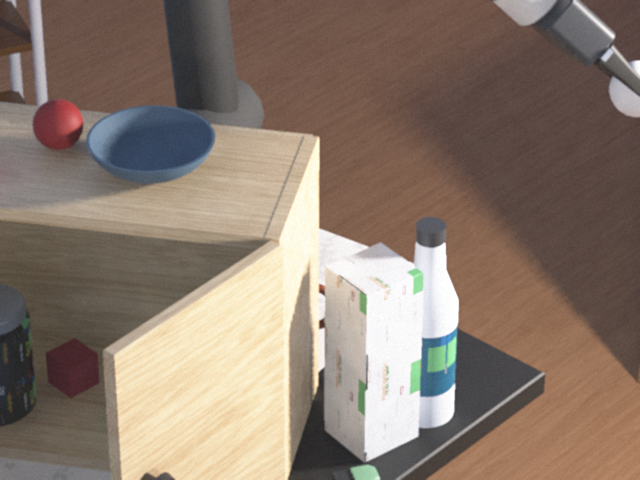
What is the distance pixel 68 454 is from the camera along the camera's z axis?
2286 millimetres

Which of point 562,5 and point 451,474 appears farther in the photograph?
point 451,474

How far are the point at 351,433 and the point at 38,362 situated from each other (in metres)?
0.356

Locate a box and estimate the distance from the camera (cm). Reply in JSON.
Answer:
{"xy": [372, 351], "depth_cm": 222.5}

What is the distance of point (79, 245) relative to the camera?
2.366 metres

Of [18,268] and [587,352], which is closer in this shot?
[18,268]

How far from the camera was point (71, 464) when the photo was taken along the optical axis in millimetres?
2289

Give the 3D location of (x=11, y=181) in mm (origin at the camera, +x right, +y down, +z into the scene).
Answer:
(-294, -56, 2167)

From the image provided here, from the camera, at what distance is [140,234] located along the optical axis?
2114 mm

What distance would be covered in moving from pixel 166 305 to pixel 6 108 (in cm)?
27.4

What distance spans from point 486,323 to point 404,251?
0.254 meters

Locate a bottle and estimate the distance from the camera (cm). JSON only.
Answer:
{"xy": [436, 325], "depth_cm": 227.4}

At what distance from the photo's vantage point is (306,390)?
91.89 inches

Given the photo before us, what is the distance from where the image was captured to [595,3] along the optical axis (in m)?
4.809

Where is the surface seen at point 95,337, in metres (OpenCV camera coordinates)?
(-0.240, 0.104, 2.430)

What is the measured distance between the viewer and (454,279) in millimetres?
3961

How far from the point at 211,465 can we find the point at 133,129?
1.123 ft

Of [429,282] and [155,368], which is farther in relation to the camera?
[429,282]

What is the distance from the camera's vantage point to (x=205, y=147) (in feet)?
7.165
